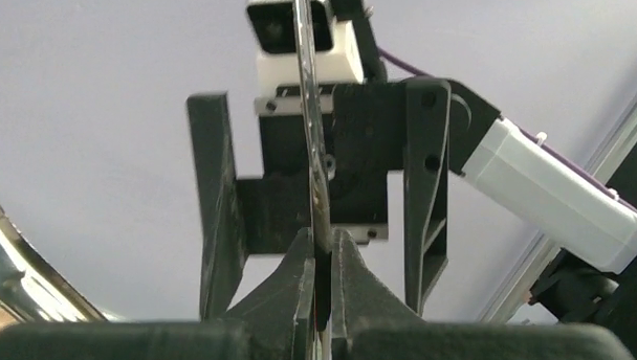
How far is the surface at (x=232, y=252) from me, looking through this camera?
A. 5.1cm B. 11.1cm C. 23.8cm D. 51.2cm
C. 23.8cm
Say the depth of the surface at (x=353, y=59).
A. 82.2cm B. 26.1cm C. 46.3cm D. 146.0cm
B. 26.1cm
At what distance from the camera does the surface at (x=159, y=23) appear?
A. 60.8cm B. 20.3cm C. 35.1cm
A. 60.8cm
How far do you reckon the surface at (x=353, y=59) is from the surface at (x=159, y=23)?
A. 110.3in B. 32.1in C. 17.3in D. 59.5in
C. 17.3in
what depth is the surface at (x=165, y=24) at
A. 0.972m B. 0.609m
B. 0.609m
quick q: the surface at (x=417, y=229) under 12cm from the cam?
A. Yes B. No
B. No
